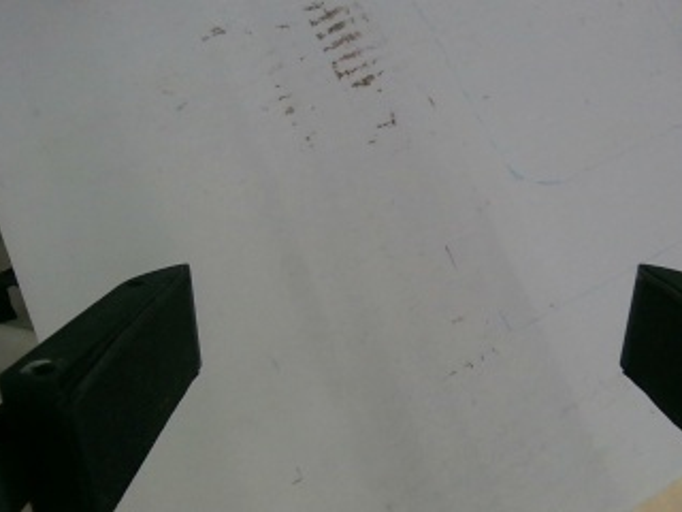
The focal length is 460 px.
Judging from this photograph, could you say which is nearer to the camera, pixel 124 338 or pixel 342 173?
pixel 124 338

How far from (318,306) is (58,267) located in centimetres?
15.1

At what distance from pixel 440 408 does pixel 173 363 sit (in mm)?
214

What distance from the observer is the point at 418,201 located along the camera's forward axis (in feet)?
0.962

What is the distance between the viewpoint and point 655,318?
0.082 m

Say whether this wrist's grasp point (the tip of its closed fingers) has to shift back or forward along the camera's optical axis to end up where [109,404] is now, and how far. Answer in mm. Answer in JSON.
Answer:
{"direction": "back", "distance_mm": 44}

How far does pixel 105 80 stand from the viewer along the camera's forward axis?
11.81 inches

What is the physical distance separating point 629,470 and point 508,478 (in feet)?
0.250

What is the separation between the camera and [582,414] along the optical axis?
0.270 meters

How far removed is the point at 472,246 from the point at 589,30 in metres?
0.192

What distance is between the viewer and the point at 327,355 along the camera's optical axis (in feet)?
0.887

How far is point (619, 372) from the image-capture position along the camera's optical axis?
27.7cm

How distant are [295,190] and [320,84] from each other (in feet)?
0.251

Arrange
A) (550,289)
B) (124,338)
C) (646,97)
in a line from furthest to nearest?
(646,97)
(550,289)
(124,338)

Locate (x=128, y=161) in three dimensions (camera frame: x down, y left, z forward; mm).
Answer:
(-58, 129, 290)

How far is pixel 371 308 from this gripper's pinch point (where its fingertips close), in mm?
167

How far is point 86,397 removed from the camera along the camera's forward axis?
0.062m

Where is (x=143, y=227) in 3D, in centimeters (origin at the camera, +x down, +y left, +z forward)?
(-1.7, 11.7, 28.1)

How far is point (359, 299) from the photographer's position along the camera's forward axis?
0.912ft

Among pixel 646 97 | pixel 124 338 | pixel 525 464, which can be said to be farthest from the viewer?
pixel 646 97

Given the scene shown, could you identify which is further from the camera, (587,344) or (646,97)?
(646,97)

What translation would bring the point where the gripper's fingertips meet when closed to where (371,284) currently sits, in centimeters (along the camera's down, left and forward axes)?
(0.9, -0.4, 16.9)

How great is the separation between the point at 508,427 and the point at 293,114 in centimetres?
23.5

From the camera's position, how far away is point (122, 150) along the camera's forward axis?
29.1 cm

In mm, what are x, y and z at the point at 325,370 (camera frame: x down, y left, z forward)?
(66, 9, 269)

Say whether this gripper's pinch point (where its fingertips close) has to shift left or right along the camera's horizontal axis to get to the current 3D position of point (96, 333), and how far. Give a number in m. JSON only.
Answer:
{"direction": "left", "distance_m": 0.051}
